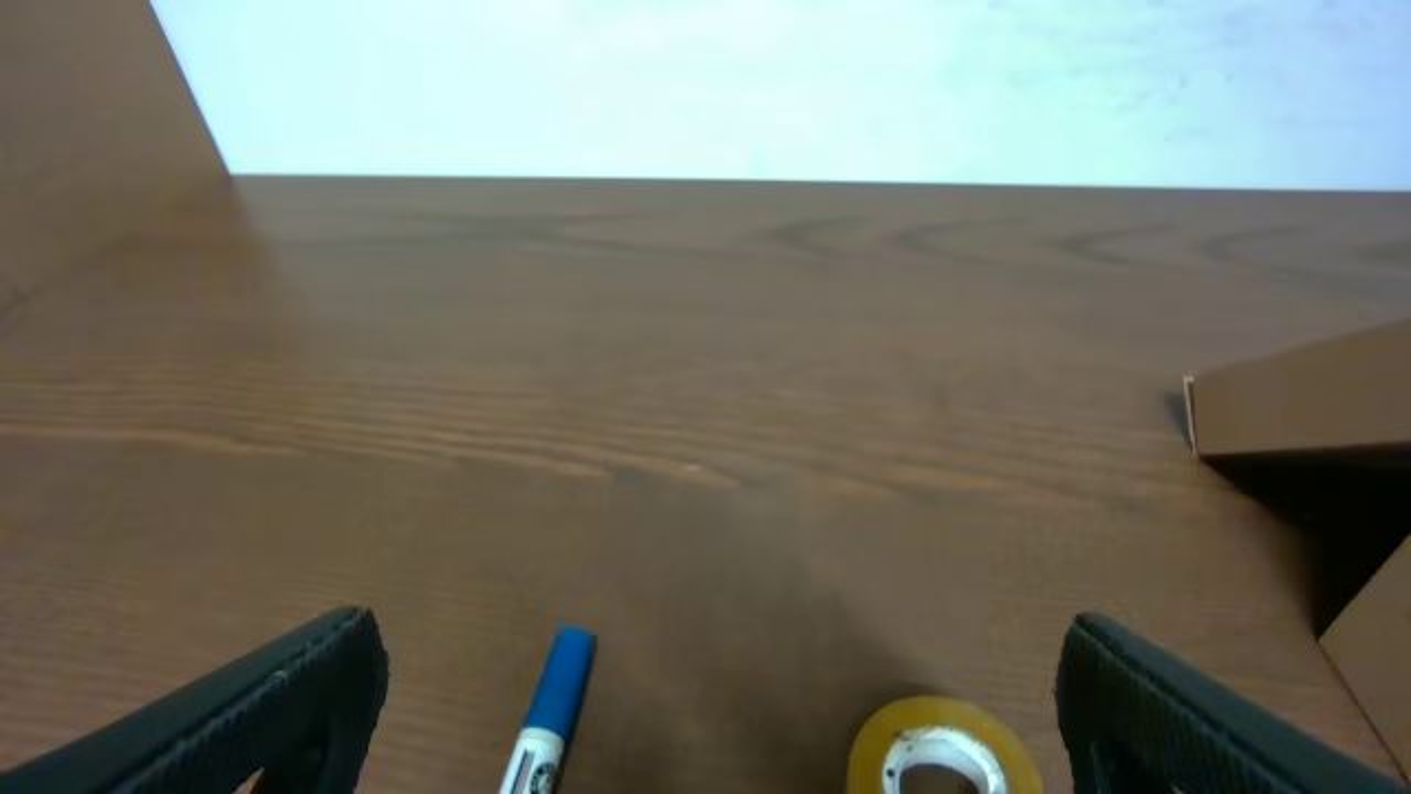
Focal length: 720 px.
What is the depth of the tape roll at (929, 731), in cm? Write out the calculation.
Real size ~ 5.0 cm
Edge pixels: (854, 744), (1021, 744)
Apparent size = 1021 - 854 = 167 px
Distance = focal length * real size / apparent size = 720 * 5.0 / 167 = 21.6 cm
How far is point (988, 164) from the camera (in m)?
0.548
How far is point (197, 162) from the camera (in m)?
0.628
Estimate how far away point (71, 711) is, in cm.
25.3
